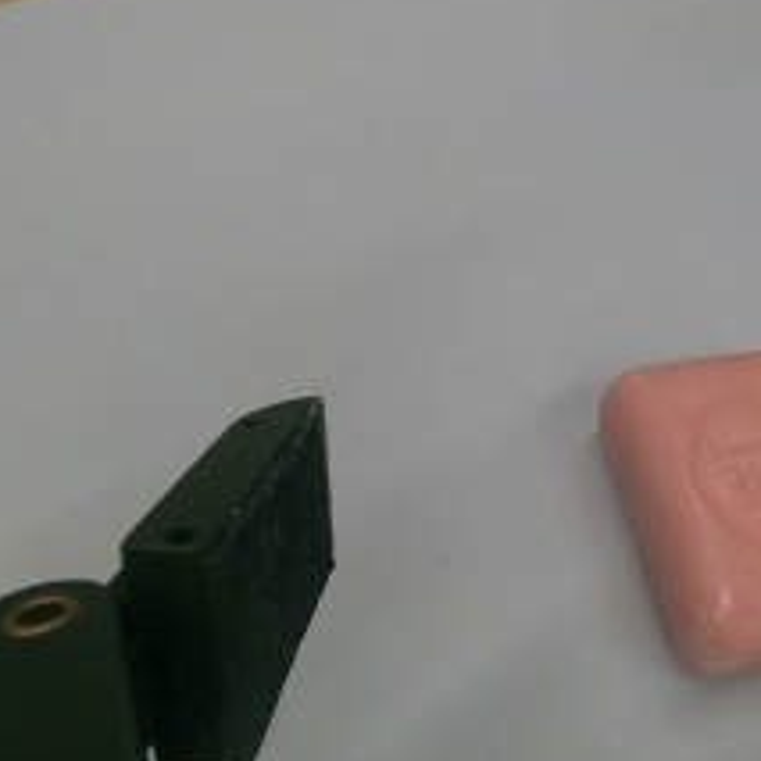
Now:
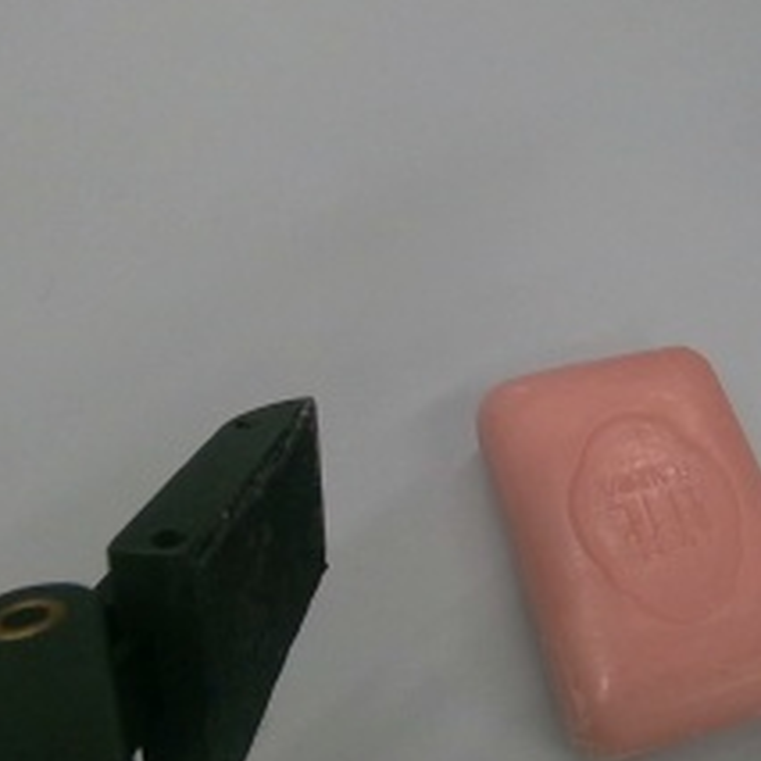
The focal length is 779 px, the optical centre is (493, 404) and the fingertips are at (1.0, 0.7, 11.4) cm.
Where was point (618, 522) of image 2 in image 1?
[729, 479]
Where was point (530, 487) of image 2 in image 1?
[653, 452]
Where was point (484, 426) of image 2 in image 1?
[609, 406]
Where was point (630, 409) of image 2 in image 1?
[734, 394]
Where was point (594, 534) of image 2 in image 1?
[711, 488]
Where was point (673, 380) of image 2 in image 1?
out of view
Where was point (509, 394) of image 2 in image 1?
[632, 381]
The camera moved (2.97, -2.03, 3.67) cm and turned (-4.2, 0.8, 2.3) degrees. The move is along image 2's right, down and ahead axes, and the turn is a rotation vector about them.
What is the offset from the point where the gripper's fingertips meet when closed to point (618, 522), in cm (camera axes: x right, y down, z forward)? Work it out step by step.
Match in image 1: (729, 479)
Lens distortion: small
Corrected for the turn = (729, 479) rotated by (4.2, -0.8, -2.3) degrees = (718, 412)
Shift in y = 412 - 522 = -110 px
Pixels from centre = 412 - 404 = 8 px
Depth = (focal length × move down - pixels from centre × move ahead) / shift = (779 × (-2.03) - 8 × 3.67) / (-110) = (-1581.37 - 29.36) / (-110) = -1610.73 / (-110) = 14.6 cm
Right of the camera = (x - centre x) × depth / focal length = (618 - 493) × 14.6 / 779 = 2.3 cm
Down from the camera = (y - centre y) × depth / focal length = (522 - 404) × 14.6 / 779 = 2.2 cm
Offset = (right, down, depth) - fingertips = (2.3, 2.2, 14.6) - (1.0, 0.7, 11.4) = (1.3, 1.5, 3.2) cm
Is that point where the fingertips would close? no
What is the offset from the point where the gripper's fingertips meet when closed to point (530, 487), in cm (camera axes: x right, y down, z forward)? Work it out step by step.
Match in image 1: (653, 452)
Lens distortion: small
Corrected for the turn = (653, 452) rotated by (4.2, -0.8, -2.3) degrees = (642, 389)
Shift in x = 642 - 530 = 112 px
Pixels from centre = 642 - 493 = 149 px
Depth = (focal length × move right - pixels from centre × move ahead) / shift = (779 × 2.97 - 149 × 3.67) / 112 = (2313.63 - 546.83) / 112 = 1766.8 / 112 = 15.8 cm
Right of the camera = (x - centre x) × depth / focal length = (530 - 493) × 15.8 / 779 = 0.8 cm
Down from the camera = (y - centre y) × depth / focal length = (487 - 404) × 15.8 / 779 = 1.7 cm
Offset = (right, down, depth) - fingertips = (0.8, 1.7, 15.8) - (1.0, 0.7, 11.4) = (-0.2, 1.0, 4.4) cm
Is that point where the fingertips would close? no
